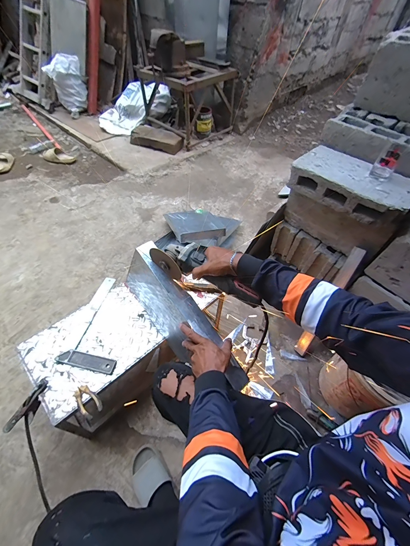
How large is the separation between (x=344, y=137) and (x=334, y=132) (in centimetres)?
4.4

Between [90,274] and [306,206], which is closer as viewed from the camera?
[306,206]

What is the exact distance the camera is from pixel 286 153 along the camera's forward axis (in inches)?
97.06

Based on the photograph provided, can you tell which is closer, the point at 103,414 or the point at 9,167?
the point at 103,414

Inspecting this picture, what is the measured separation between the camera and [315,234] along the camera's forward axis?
107.4cm

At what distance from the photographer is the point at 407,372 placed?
0.961 ft

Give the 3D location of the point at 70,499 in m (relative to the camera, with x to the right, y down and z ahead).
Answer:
(-0.247, 0.414, 0.449)

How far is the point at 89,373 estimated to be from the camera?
29.17 inches

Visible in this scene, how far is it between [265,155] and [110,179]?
57.50 inches

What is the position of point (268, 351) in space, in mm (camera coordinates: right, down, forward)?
(294, 360, 1130)

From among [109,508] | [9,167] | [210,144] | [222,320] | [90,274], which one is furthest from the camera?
[210,144]

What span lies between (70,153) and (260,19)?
6.108 feet

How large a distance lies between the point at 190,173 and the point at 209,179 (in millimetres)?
179

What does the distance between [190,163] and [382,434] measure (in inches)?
88.99

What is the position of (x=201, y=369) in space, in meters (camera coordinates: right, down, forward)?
(-0.007, 0.212, 0.541)

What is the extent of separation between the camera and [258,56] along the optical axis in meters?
2.120

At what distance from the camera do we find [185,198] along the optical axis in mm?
1881

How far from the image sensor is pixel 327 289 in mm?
424

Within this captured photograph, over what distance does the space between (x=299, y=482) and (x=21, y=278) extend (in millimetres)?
1511

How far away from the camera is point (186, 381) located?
54.6 centimetres

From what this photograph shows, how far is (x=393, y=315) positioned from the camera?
0.340 meters

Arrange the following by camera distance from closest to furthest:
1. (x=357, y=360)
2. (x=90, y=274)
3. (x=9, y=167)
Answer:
(x=357, y=360)
(x=90, y=274)
(x=9, y=167)

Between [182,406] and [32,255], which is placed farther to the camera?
[32,255]
